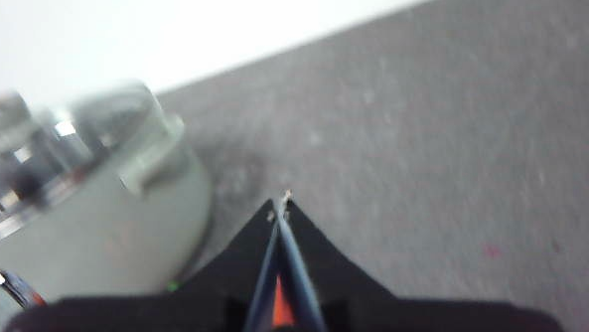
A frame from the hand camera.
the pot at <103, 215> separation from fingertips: 241 millimeters
